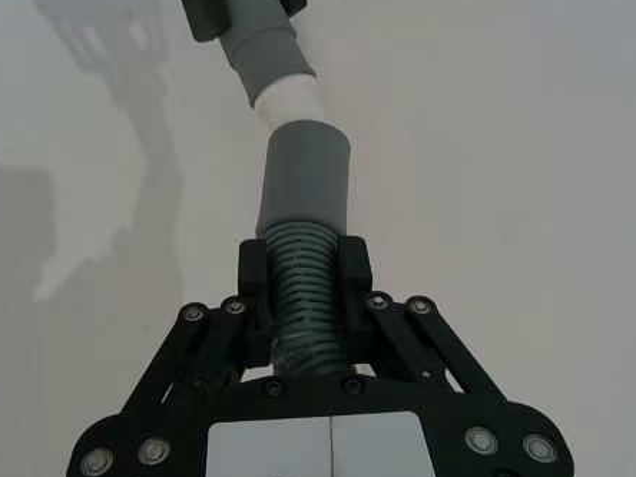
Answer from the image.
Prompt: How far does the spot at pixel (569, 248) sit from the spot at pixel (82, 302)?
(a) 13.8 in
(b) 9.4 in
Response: a

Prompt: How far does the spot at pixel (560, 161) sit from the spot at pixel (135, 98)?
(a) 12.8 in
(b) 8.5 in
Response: a

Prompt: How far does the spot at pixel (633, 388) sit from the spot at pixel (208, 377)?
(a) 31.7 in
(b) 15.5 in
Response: b

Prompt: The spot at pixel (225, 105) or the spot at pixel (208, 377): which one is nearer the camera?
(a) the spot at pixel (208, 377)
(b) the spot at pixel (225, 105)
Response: a

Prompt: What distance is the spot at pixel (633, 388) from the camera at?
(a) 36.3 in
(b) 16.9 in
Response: b

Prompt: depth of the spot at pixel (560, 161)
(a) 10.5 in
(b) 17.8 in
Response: b

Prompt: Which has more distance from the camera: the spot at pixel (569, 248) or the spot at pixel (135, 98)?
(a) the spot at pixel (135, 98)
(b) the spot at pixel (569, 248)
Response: b

